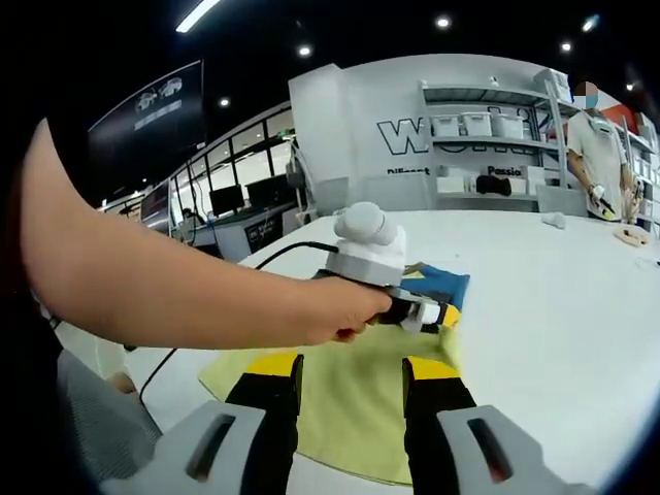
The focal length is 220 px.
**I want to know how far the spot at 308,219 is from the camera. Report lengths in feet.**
Close to 9.0 feet.

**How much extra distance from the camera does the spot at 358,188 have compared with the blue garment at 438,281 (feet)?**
Roughly 6.8 feet.

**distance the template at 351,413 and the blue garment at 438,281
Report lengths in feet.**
They're about 1.0 feet apart.

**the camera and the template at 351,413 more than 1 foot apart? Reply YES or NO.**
NO

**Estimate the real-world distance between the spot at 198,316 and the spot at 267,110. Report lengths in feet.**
My estimate is 14.0 feet.

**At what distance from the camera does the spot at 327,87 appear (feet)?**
Its depth is about 6.9 feet.

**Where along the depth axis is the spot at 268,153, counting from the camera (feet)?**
The camera is 11.5 feet from the spot at 268,153.

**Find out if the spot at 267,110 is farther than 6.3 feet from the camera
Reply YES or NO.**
YES

